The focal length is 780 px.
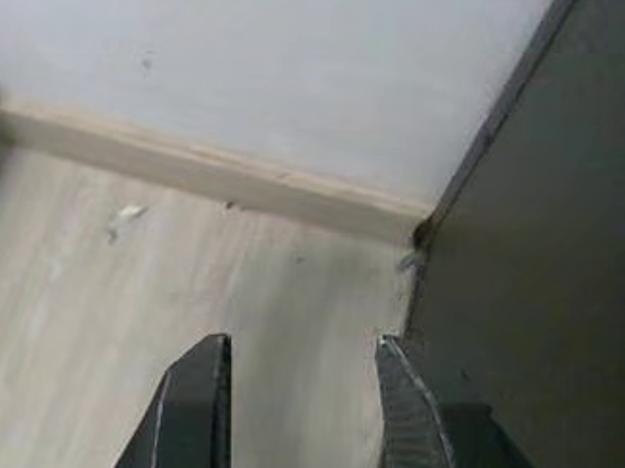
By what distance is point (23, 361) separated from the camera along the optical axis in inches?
27.61

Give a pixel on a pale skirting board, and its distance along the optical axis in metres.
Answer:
(184, 163), 0.726 metres

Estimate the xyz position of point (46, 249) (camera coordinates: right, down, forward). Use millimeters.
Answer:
(-262, 15, 749)

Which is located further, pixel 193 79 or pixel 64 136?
pixel 64 136

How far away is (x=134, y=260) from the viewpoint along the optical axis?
750mm

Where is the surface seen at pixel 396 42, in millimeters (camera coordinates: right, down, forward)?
(54, -124, 515)

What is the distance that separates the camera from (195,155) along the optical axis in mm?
712

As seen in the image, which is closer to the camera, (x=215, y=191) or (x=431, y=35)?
(x=431, y=35)

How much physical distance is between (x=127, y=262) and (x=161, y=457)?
692mm

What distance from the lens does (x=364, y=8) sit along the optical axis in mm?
493

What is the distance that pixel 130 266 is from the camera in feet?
2.452

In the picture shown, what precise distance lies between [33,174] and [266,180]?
0.832 feet

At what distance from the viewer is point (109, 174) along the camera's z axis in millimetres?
783

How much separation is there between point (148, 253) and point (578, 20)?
0.480 metres

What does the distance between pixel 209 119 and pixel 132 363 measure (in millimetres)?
237

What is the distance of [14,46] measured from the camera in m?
0.635

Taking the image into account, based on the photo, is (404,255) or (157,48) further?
(404,255)

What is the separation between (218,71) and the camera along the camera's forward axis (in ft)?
1.954
